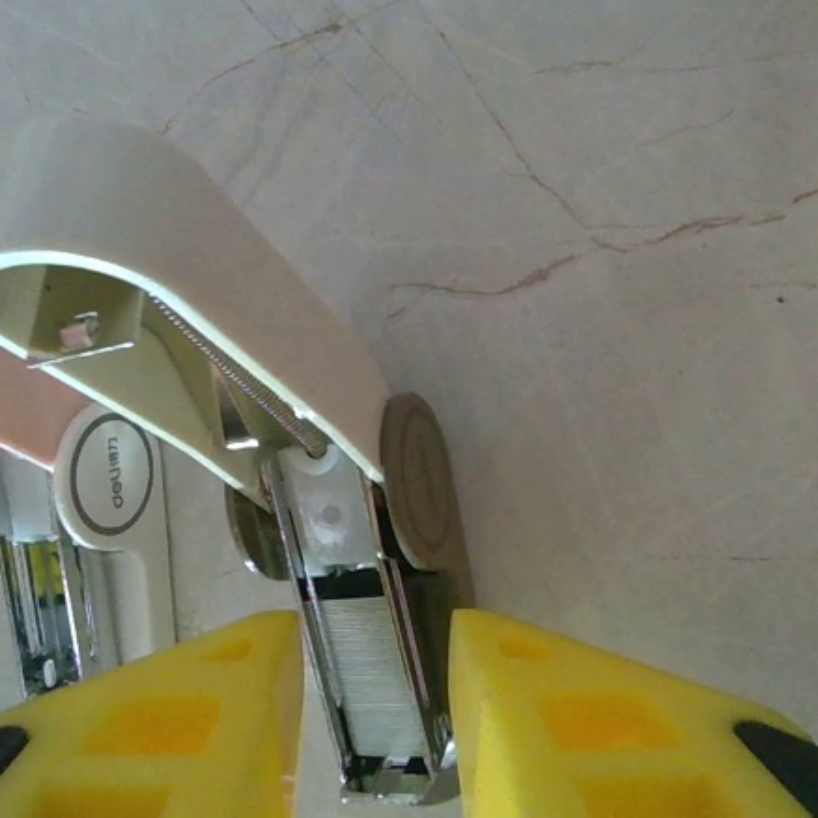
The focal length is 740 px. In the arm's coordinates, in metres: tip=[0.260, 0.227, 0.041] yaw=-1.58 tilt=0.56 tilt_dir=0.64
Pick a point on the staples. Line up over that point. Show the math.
Staples: pixel (374, 716)
Going straight down, the gripper lands at: (403, 615)
Error right in the image: about -0.006 m
Error up in the image: about -0.017 m
Image right, in the arm's axes = (cos(yaw), sin(yaw)) = (cos(-1.58), sin(-1.58)) = (-0.009, -1.000)
Image up, in the arm's axes = (-sin(yaw), cos(yaw)) = (1.000, -0.009)
Move = error right * image right + error up * image up = -0.006 * (-0.009, -1.000) + (-0.017) * (1.000, -0.009) = (-0.017, 0.006) m
Goal = tip + move = (0.260, 0.227) + (-0.017, 0.006) = (0.243, 0.233) m
Distance to move = sqrt((-0.017)^2 + 0.006^2) = 0.018 m
Lined up before the move (within 0.02 m)? 0.018 < 0.02, so yes
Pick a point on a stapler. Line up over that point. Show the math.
Stapler: pixel (120, 482)
Going straight down, the gripper lands at: (403, 615)
Error right in the image: about -0.053 m
Error up in the image: about 0.016 m
Image right, in the arm's axes = (cos(yaw), sin(yaw)) = (cos(-1.58), sin(-1.58)) = (-0.009, -1.000)
Image up, in the arm's axes = (-sin(yaw), cos(yaw)) = (1.000, -0.009)
Move = error right * image right + error up * image up = -0.053 * (-0.009, -1.000) + 0.016 * (1.000, -0.009) = (0.016, 0.053) m
Goal = tip + move = (0.260, 0.227) + (0.016, 0.053) = (0.276, 0.280) m
Distance to move = sqrt(0.016^2 + 0.053^2) = 0.055 m
Lined up before the move (within 0.02 m)? 0.055 >= 0.02, so no
